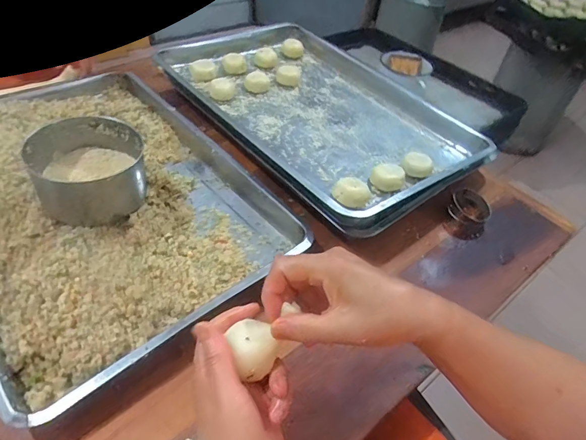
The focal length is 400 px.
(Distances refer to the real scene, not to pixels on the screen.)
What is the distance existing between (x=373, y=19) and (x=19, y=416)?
102.19 inches

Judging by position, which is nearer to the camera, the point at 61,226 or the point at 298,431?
the point at 298,431

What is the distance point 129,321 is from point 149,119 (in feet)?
1.39

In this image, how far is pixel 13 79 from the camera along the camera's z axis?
82.0 centimetres

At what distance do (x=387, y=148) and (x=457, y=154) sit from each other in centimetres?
14.0

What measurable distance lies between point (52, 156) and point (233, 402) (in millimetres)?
455

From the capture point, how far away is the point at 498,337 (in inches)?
12.38

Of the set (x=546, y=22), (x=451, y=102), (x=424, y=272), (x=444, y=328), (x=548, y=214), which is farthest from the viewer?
(x=546, y=22)

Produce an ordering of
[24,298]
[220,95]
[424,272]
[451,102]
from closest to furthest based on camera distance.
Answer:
[24,298], [424,272], [220,95], [451,102]

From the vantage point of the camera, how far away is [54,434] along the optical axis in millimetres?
392

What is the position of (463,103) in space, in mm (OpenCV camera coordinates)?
(491, -336, 1150)

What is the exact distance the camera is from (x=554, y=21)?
161.4 centimetres

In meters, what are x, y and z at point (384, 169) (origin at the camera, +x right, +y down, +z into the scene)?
(0.146, -0.081, 0.641)

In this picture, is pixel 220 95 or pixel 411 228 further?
pixel 220 95

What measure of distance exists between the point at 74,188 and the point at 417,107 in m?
0.65

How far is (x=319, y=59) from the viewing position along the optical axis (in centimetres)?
95.1

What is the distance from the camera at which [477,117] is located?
115.7 centimetres

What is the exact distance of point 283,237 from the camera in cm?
58.4

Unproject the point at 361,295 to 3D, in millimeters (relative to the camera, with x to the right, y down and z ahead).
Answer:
(51, 56, 297)

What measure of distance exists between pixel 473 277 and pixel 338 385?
284 millimetres

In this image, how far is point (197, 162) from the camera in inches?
27.51

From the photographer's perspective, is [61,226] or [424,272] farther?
[424,272]

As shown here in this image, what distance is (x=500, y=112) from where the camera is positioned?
3.846ft
